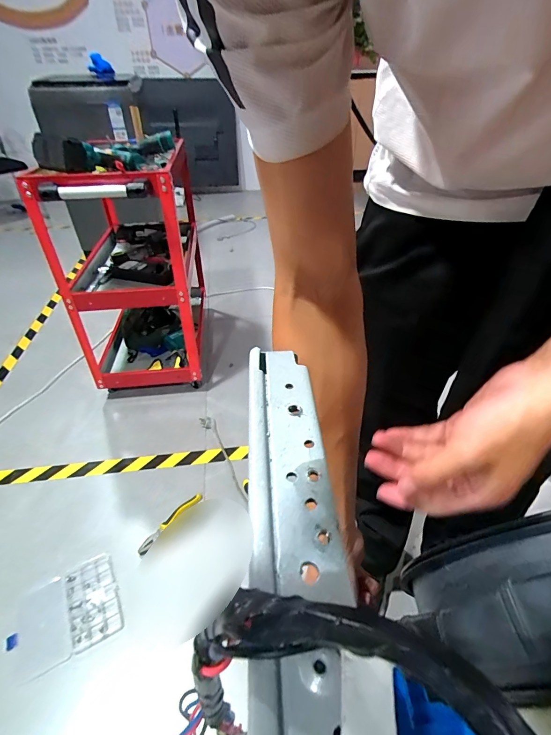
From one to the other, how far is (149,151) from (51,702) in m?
1.303

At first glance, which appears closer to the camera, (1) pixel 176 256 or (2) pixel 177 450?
(1) pixel 176 256

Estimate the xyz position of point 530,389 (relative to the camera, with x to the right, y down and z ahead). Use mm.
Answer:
(154, 13, 220)

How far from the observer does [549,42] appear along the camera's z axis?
0.165m

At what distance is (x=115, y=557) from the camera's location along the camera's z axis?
852 mm

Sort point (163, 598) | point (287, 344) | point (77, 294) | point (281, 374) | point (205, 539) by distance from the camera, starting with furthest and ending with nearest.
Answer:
point (77, 294) > point (205, 539) > point (163, 598) > point (287, 344) > point (281, 374)

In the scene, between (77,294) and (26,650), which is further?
(77,294)

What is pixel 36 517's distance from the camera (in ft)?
3.080

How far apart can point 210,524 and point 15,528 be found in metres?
0.488

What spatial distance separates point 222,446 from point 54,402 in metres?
0.650

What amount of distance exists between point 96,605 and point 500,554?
0.835 meters

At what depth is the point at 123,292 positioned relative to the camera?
3.525 feet

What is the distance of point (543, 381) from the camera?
217 millimetres

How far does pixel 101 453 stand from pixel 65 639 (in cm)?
47.4

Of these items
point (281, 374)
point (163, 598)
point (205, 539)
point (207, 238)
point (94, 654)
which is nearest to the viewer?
point (281, 374)

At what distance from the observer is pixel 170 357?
1.276 meters

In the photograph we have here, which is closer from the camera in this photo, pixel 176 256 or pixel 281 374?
pixel 281 374

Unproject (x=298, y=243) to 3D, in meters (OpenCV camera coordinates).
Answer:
(0.016, -0.087, 0.255)

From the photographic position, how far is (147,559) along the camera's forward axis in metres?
0.842

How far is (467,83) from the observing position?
0.202 metres

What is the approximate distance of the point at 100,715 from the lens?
0.649 m

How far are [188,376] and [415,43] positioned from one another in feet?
3.860

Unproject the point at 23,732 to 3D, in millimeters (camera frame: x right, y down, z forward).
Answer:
(-420, 610, 609)
